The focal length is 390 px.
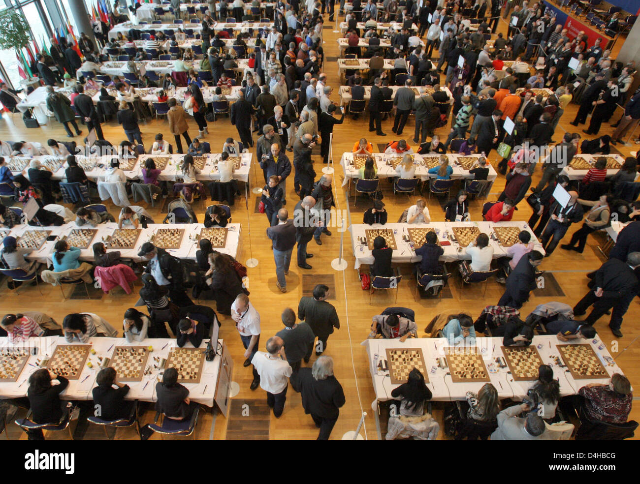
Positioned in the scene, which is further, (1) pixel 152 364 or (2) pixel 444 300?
(2) pixel 444 300

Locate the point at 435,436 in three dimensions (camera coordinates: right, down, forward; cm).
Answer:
(131, 221, 448)

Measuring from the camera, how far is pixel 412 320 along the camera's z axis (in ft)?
18.1

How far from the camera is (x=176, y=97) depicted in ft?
37.1

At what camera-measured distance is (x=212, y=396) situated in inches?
189

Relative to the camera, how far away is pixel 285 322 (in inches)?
182

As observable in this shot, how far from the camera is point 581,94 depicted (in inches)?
501

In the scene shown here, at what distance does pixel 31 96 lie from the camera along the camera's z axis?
11578 millimetres

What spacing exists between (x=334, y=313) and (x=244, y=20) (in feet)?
56.1

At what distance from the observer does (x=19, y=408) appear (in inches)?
211

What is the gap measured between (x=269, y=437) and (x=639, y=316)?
6668 millimetres

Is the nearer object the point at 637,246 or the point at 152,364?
the point at 152,364

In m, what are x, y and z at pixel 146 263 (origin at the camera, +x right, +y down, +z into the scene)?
(-3.00, 0.38, 6.83)

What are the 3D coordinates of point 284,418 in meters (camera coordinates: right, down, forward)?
(-0.48, 2.41, 5.37)

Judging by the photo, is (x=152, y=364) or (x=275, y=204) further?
(x=275, y=204)

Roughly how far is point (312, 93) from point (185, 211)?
189 inches

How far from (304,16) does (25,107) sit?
1055cm

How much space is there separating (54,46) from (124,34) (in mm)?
3548

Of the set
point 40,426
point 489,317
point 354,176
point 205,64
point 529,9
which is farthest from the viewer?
point 529,9

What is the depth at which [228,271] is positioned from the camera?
5.65 meters

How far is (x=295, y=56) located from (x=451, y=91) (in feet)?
16.7

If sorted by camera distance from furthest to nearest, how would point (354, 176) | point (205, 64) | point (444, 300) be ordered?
1. point (205, 64)
2. point (354, 176)
3. point (444, 300)

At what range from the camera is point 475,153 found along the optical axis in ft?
30.6
